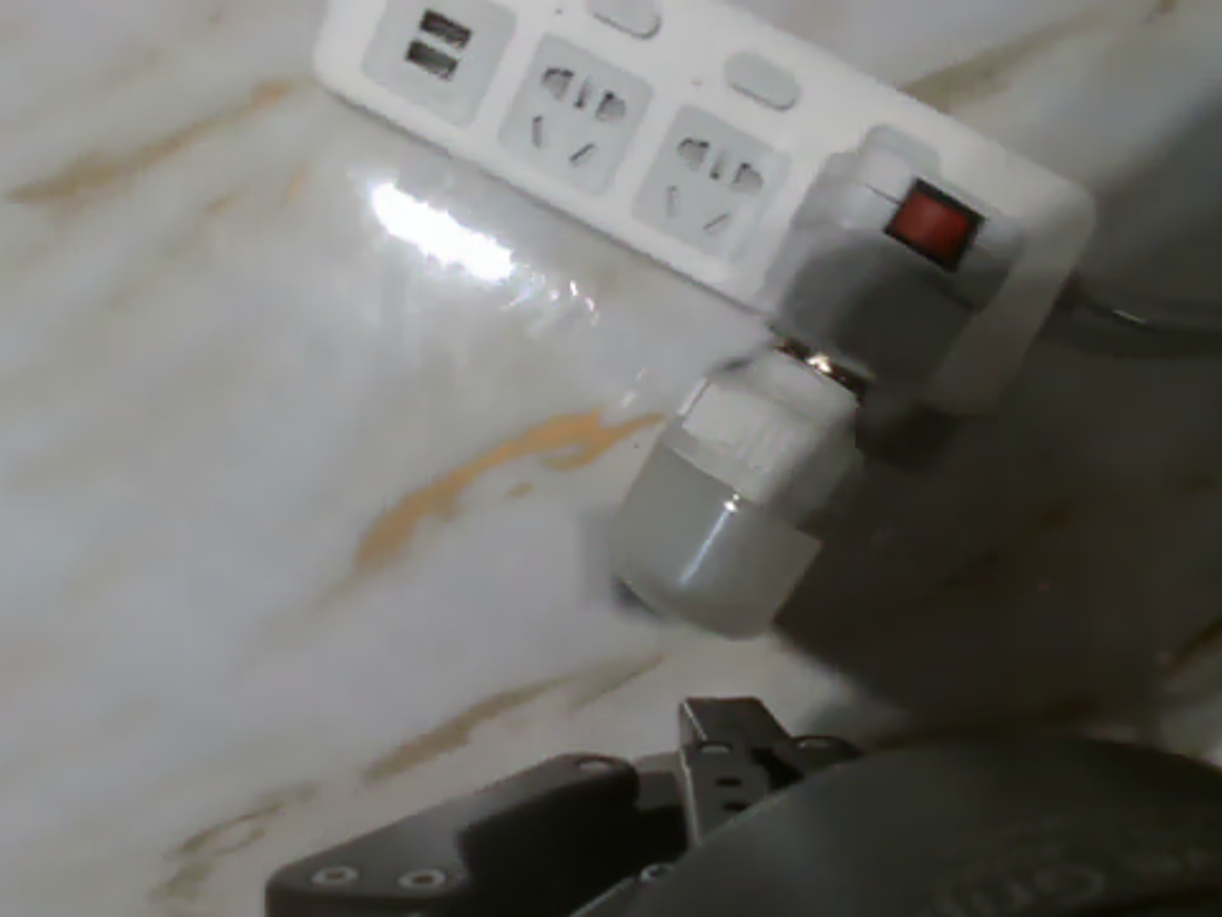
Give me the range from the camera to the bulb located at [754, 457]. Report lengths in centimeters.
Approx. 27.0 cm
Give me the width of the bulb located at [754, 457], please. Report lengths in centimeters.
Approx. 4.1 cm
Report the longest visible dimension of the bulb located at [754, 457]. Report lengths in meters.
Approx. 0.069 m
